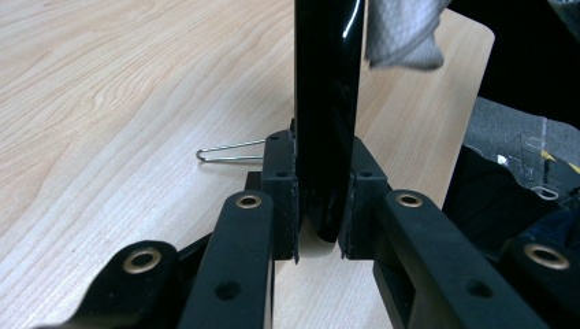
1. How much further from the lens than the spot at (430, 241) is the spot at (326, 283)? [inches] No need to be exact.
5 inches
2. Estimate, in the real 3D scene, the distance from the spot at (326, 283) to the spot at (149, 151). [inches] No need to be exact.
6 inches
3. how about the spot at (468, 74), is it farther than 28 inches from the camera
no
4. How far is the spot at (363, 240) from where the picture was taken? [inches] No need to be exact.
4 inches
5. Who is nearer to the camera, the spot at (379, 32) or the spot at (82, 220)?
the spot at (379, 32)
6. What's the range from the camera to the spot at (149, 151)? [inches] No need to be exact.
9 inches
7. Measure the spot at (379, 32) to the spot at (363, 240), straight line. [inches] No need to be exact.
3 inches
